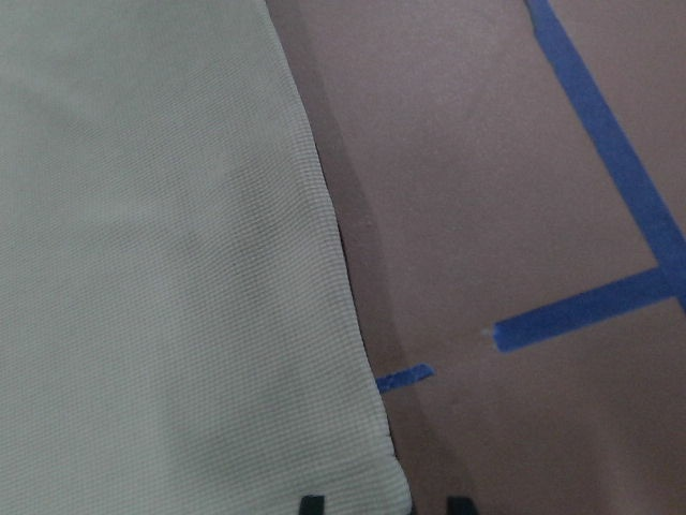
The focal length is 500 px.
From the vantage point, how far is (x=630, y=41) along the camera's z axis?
0.172 m

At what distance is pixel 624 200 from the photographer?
159mm

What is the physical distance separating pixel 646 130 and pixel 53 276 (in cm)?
25.0

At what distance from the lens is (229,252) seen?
0.200m

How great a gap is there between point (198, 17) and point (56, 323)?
0.161m

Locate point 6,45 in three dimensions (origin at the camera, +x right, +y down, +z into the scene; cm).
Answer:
(-20.2, -12.6, 29.5)

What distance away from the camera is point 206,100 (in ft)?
0.747

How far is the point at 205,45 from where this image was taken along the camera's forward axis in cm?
23.8

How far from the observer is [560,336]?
154 mm

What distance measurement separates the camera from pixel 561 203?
16.5 centimetres

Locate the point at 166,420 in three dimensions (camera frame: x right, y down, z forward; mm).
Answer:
(-68, 63, 190)

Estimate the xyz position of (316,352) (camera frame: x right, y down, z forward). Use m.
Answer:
(-0.010, 0.034, 0.173)

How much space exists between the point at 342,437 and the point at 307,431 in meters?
0.013

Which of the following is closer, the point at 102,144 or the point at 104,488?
the point at 104,488

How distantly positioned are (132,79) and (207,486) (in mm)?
194

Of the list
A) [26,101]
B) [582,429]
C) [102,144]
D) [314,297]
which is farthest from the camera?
[26,101]

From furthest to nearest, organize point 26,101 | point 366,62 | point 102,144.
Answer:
point 26,101
point 102,144
point 366,62

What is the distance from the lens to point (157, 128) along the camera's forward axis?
0.769ft

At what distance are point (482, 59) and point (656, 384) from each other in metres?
0.127

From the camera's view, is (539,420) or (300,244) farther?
(300,244)

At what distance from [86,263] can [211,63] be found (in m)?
0.109

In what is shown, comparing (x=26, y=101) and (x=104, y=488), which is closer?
(x=104, y=488)

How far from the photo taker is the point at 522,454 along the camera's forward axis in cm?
14.9
